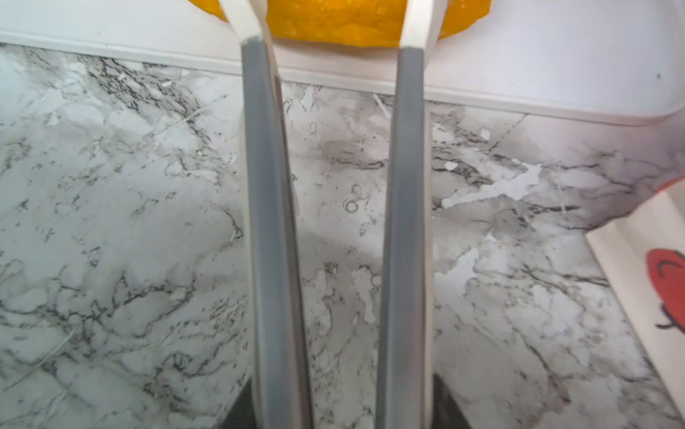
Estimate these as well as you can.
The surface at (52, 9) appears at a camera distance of 20.7 cm.
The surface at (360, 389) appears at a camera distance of 14.8 cm.
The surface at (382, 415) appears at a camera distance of 7.5 cm.
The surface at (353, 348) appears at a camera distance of 15.3 cm.
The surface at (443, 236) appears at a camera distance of 16.7 cm.
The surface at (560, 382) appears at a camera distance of 15.0 cm.
